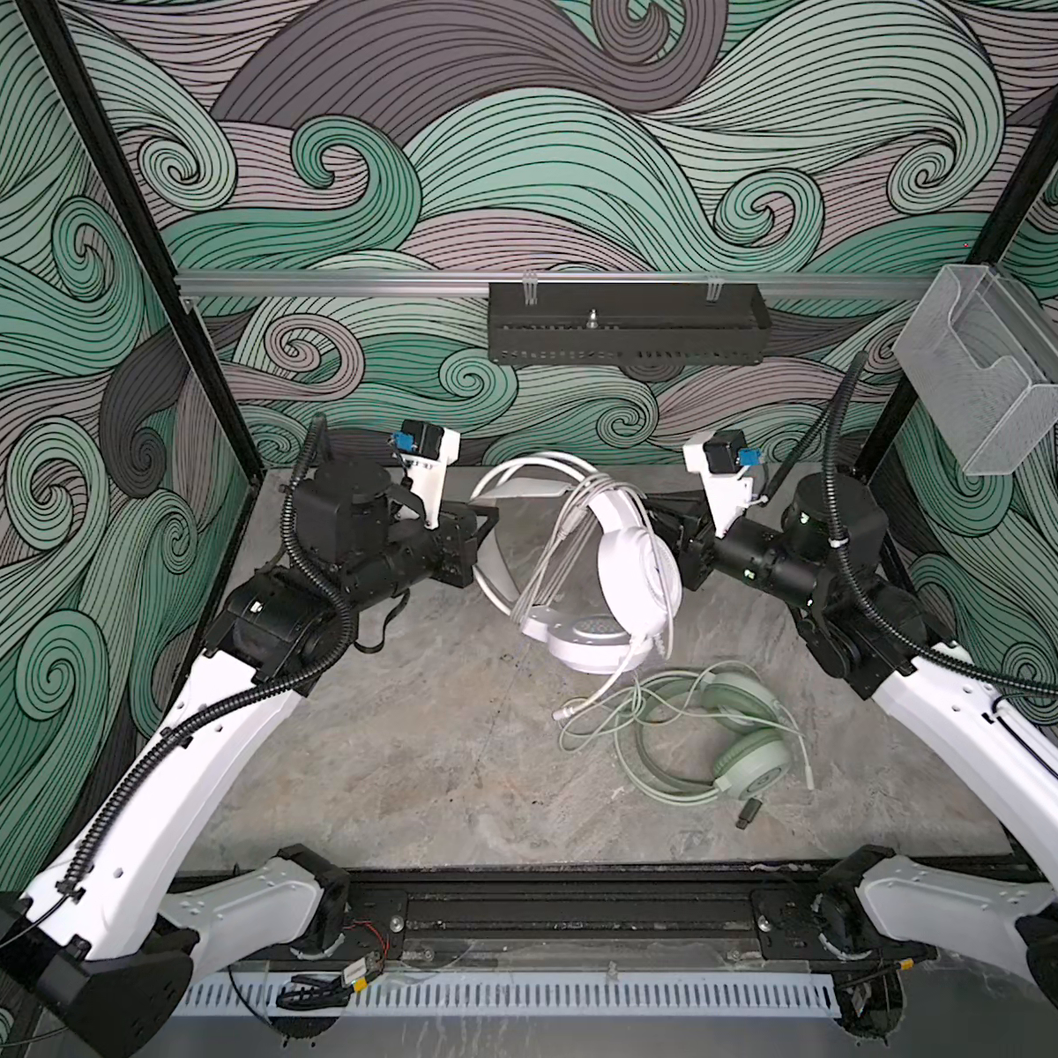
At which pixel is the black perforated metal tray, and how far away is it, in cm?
(637, 328), 97.7 cm
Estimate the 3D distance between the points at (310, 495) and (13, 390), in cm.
49.2
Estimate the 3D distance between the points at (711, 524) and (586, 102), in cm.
58.6
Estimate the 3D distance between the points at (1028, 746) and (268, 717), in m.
0.52
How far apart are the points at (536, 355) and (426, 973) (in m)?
0.87
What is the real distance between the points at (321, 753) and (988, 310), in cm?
112.5
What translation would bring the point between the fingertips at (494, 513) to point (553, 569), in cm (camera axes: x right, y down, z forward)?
5.9, 5.2, -7.8
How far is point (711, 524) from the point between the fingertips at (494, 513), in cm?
21.8
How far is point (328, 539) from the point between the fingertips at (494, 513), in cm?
23.0
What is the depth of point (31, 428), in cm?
72.8
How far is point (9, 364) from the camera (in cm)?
70.3
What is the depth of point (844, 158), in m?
0.87
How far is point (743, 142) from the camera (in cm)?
84.8
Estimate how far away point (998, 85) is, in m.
0.80
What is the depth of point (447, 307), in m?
1.04
